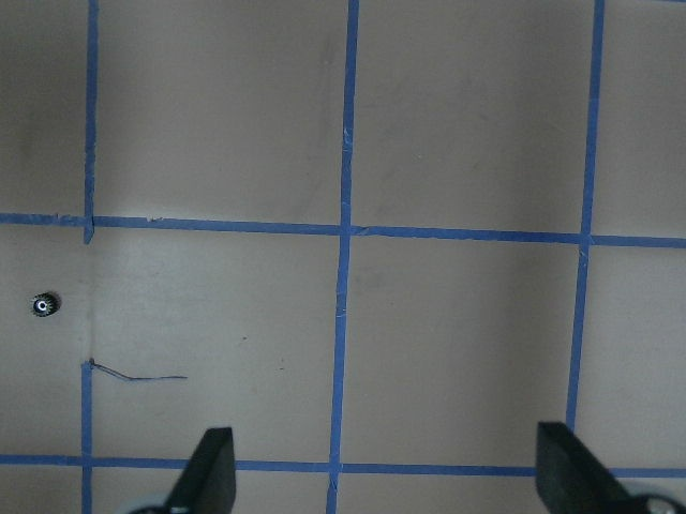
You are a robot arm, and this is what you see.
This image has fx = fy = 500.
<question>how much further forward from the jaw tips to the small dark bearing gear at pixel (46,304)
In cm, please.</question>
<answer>31.4</answer>
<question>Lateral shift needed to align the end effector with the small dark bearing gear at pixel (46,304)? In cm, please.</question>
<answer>left: 29.9</answer>
